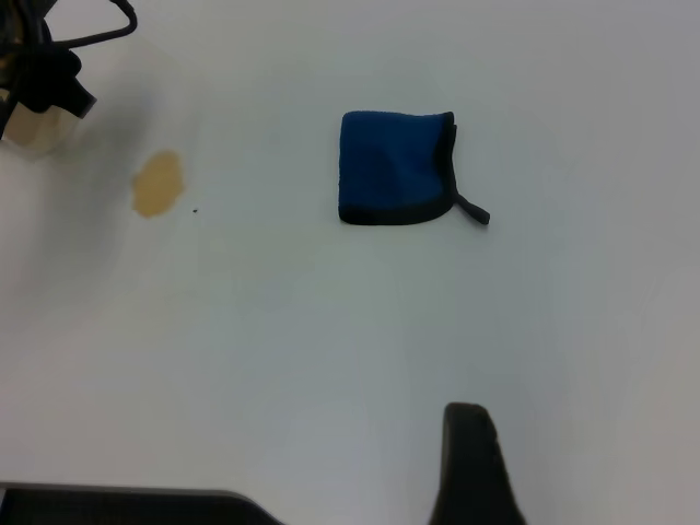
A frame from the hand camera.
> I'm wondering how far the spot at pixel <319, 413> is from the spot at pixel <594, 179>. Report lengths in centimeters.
approx 32.1 centimeters
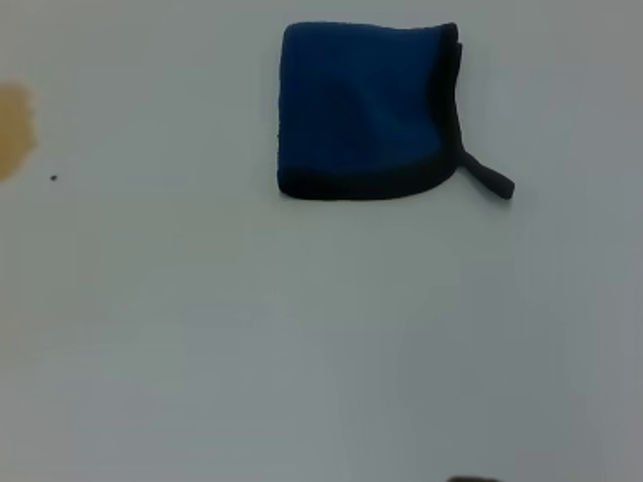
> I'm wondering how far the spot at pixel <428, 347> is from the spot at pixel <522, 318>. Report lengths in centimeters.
approx 5.1 centimeters
